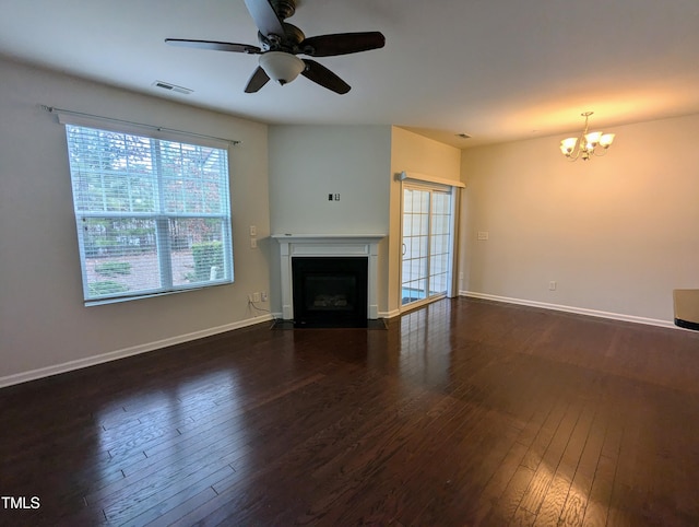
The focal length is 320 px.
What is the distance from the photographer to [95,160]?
3.04 meters

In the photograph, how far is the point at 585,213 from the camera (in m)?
4.73

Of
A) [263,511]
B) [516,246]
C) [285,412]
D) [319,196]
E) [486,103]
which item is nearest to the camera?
[263,511]

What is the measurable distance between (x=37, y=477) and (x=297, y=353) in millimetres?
2051

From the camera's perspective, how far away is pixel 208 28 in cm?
217

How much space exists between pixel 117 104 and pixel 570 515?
15.0 ft

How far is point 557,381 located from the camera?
9.35ft

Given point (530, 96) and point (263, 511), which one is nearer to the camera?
point (263, 511)

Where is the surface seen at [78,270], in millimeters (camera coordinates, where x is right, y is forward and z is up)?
(-2535, 3025, -66)

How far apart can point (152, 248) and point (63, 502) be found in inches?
93.6

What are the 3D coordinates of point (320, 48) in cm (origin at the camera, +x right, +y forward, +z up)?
(-17, 192, 127)

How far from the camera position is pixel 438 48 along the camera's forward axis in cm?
239

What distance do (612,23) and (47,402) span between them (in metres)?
4.80

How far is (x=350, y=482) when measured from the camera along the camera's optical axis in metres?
1.74

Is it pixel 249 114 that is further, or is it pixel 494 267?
pixel 494 267

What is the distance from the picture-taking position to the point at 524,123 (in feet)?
13.9

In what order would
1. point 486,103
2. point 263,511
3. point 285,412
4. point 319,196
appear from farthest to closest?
point 319,196 > point 486,103 > point 285,412 > point 263,511

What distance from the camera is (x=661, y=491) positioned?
5.49 feet

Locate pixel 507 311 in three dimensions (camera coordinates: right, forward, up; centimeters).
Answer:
(247, 507, -74)

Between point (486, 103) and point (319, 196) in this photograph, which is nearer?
point (486, 103)

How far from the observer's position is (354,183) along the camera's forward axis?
177 inches

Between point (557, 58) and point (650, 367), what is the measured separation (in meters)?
2.93

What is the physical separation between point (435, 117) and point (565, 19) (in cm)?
205
